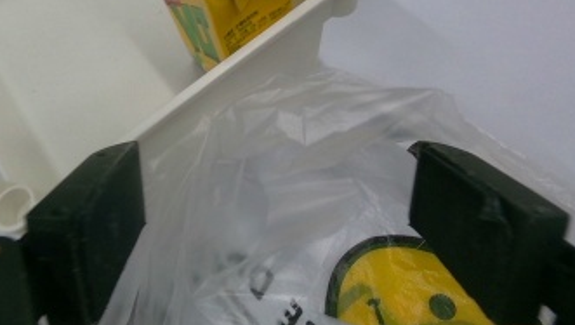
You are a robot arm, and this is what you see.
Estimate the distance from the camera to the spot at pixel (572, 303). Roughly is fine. 69 millimeters
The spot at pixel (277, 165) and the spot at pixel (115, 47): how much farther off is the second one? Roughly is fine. 52 millimeters
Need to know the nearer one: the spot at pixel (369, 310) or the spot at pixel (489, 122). the spot at pixel (369, 310)
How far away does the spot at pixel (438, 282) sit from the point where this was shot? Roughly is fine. 191 millimeters
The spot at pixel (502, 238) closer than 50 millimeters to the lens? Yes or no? no
